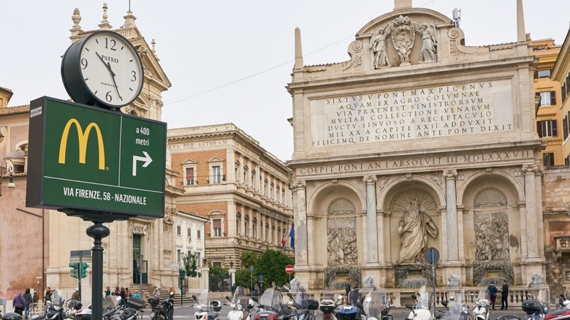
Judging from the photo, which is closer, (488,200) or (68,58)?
(68,58)

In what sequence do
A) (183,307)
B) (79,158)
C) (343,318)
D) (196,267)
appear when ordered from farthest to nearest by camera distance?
(196,267), (183,307), (343,318), (79,158)

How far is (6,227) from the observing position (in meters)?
50.6

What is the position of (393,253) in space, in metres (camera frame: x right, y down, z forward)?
(5.85, 5.02, 43.41)

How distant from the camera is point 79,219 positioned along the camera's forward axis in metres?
50.2

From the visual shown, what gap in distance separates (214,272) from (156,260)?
15.7 metres

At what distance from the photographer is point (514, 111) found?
136ft

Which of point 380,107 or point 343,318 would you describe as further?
point 380,107

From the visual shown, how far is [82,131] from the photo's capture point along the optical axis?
825 cm

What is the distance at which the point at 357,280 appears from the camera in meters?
43.2

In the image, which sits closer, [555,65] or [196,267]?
[555,65]

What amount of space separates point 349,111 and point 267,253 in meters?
30.6

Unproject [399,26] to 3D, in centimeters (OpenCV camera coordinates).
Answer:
(618, -721, 4353)

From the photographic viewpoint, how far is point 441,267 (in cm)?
4150

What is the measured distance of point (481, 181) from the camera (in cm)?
4200

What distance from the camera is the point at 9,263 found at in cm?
5038

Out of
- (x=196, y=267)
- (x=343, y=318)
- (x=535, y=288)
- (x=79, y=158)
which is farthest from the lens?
(x=196, y=267)

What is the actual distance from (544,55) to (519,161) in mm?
27655

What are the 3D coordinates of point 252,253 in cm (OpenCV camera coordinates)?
(-311, 892, 7712)

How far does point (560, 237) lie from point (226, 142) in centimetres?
4275

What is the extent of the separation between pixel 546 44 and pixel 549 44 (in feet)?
1.70

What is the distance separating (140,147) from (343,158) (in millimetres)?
34573

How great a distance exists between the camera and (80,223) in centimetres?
4953
